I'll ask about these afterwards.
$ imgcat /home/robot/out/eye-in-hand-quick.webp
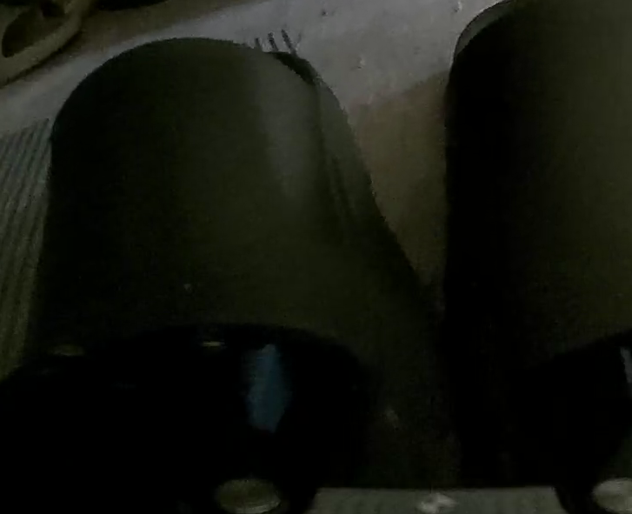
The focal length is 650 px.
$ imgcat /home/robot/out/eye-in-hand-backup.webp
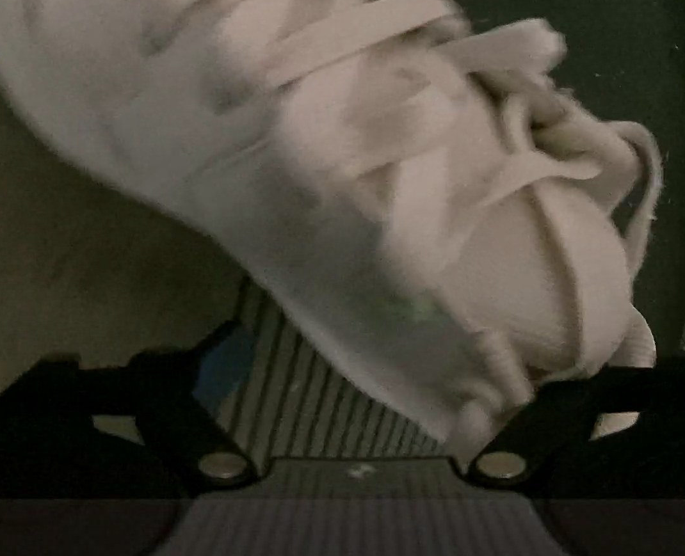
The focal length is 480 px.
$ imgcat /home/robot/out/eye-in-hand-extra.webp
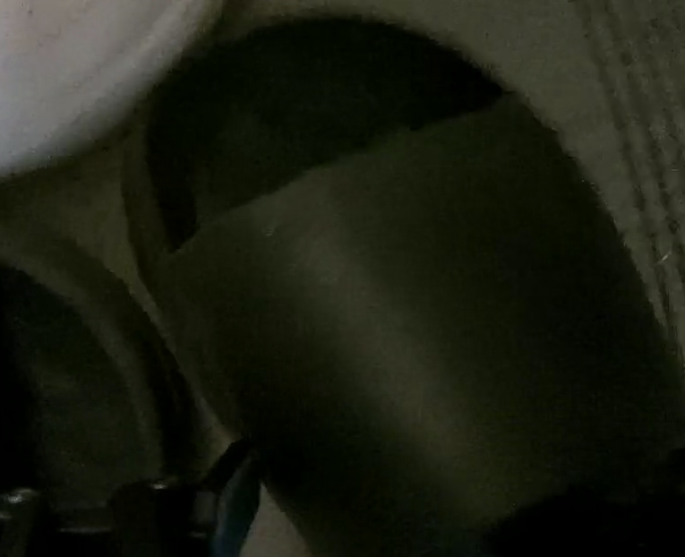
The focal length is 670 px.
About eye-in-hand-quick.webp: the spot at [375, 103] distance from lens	0.291 meters
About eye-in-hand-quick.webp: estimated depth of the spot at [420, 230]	0.206 meters
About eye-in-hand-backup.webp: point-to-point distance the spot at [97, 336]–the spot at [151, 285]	0.025 meters
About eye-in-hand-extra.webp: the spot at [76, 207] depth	0.192 meters
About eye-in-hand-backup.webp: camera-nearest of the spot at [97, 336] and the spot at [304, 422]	the spot at [97, 336]
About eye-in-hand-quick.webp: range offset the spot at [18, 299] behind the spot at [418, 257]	0.056 meters
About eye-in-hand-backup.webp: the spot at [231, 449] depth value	0.067 meters
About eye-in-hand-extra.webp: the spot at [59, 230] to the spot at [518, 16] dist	0.157 meters
